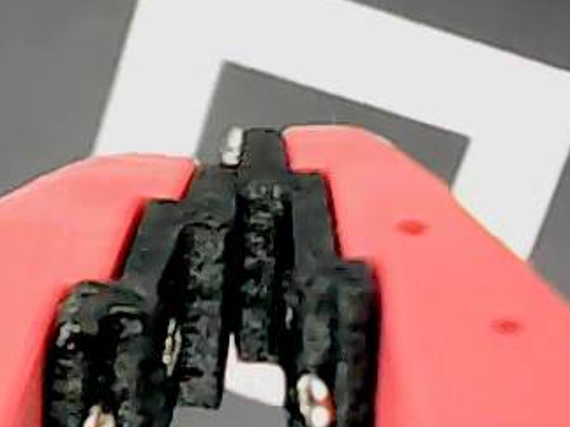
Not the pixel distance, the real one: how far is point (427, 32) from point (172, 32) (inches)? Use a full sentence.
Measured point to point, point (427, 32) and point (172, 32) are 1.7 inches apart.
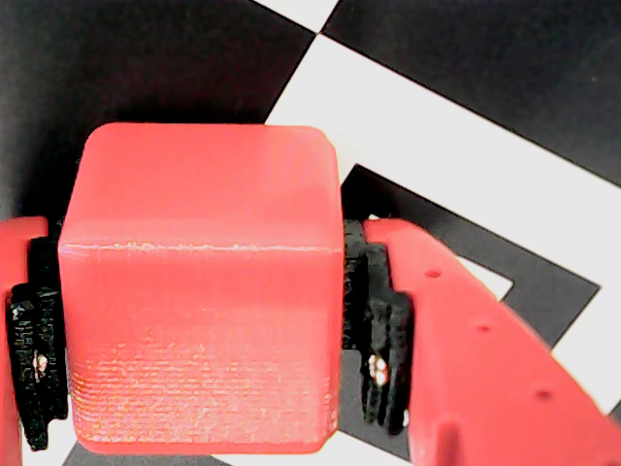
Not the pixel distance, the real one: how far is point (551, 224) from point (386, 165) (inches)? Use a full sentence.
Measured point to point, point (551, 224) and point (386, 165) are 0.9 inches apart.
